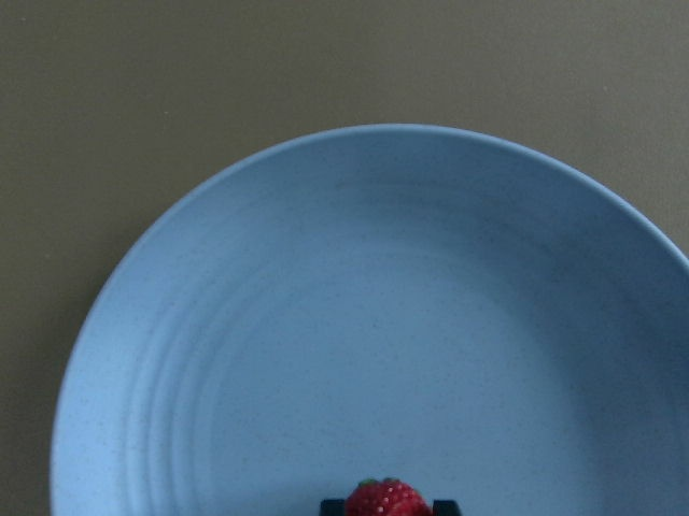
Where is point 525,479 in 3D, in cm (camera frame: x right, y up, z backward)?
(6.4, -7.9, -17.5)

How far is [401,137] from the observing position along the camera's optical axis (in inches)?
6.57

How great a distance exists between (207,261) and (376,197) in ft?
0.215

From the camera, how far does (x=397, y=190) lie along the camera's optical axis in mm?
181

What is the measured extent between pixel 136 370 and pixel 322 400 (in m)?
0.068

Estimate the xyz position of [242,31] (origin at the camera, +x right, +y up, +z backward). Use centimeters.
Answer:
(-4.3, 9.4, -20.7)

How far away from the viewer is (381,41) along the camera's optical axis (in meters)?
0.198

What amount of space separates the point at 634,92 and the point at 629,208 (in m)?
0.049

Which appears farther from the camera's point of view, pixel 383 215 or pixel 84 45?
pixel 84 45

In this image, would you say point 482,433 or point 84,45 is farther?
point 84,45

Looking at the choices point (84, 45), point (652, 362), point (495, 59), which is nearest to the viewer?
point (652, 362)

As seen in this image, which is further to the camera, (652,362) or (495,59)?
(495,59)

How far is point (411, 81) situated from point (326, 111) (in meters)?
0.035

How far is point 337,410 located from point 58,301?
12.6 cm

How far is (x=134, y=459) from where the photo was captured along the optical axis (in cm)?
17.7

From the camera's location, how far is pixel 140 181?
20.8 centimetres

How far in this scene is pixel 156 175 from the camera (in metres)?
0.207

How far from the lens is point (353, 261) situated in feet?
0.616

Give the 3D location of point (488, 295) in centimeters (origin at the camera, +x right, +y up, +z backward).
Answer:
(5.3, -1.4, -18.3)

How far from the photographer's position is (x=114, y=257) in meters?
0.206

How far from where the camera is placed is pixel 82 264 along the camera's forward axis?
8.19 inches

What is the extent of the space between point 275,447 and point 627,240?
145 millimetres

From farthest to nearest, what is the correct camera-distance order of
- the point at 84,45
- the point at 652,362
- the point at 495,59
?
the point at 84,45 → the point at 495,59 → the point at 652,362
